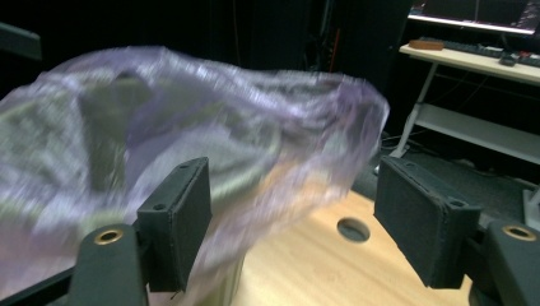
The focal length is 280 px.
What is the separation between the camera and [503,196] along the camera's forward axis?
1626 mm

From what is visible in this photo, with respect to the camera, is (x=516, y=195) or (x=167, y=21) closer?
(x=167, y=21)

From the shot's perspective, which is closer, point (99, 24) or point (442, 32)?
point (99, 24)

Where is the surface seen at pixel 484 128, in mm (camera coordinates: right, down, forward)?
(1272, -147, 1624)

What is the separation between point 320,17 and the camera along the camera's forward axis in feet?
6.343

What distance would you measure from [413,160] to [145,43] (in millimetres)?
1773

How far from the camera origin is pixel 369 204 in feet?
1.540

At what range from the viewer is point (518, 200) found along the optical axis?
63.32 inches

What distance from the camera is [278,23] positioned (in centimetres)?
147.2

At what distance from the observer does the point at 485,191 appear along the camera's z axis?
1651 millimetres

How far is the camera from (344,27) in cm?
188.5

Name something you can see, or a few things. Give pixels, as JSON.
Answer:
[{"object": "bag", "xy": [191, 109]}]

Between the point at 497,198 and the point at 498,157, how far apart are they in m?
0.346

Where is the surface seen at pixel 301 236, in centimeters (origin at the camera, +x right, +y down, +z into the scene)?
(4.5, 11.9, 39.5)

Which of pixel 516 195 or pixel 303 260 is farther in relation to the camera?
pixel 516 195

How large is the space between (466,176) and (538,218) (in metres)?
0.409

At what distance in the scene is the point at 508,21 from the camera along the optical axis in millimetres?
1377

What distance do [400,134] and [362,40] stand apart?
0.695 meters
